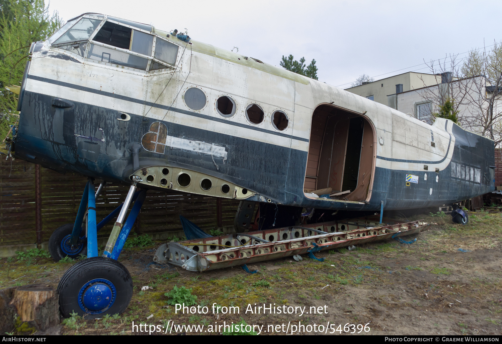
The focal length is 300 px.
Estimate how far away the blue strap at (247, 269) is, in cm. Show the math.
Endpoints: (241, 265), (255, 273)
Physical size ≈ 28.2 cm
Size in the image = √((255 - 241)² + (273 - 265)²) = 16 px
Distance from the camera = focal length × physical size / size in the image = 300 × 28.2 / 16 = 528.8 cm
